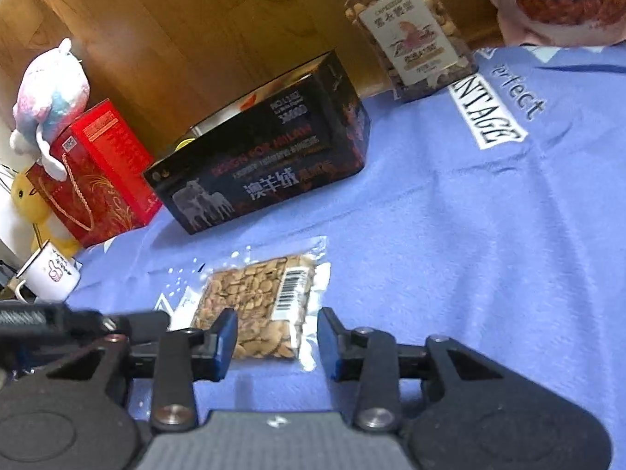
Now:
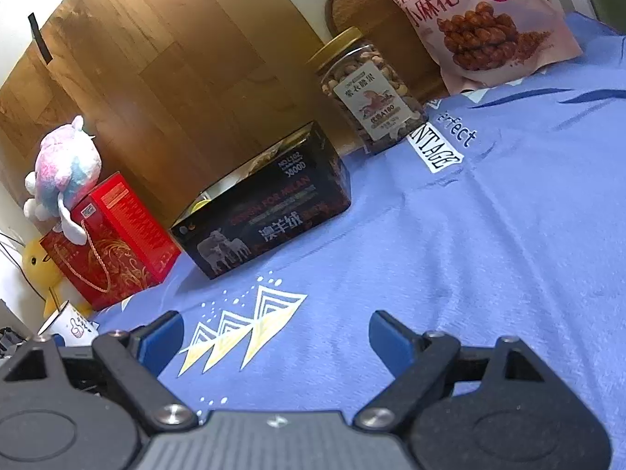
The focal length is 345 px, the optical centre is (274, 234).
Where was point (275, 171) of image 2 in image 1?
[266, 115]
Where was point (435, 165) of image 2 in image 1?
[485, 136]
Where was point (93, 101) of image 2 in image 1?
[83, 21]
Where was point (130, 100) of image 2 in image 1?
[122, 20]
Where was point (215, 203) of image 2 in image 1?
[195, 147]
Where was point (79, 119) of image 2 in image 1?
[66, 42]
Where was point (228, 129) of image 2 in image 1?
[233, 53]
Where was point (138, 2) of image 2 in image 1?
out of view
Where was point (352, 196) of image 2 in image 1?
[369, 155]
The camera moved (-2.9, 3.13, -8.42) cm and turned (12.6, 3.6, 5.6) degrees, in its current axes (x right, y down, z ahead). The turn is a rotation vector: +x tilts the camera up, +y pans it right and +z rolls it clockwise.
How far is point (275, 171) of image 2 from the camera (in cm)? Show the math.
In image 1: (266, 115)
Lens distortion: small
Corrected for the turn = (266, 115) rotated by (-12.6, -3.6, -5.6) degrees = (238, 197)
Parallax in x = 238 - 275 = -37 px
Pixels from centre = 238 - 274 = -36 px
Depth = (focal length · move right - pixels from centre · move ahead) / parallax = (345 · (-2.9) - (-36) · (-8.42)) / (-37) = (-1000.5 - 303.12) / (-37) = -1303.62 / (-37) = 35.2 cm
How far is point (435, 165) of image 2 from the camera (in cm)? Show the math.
In image 1: (485, 136)
Lens distortion: too large to triangulate
Depth ≈ 28.7 cm
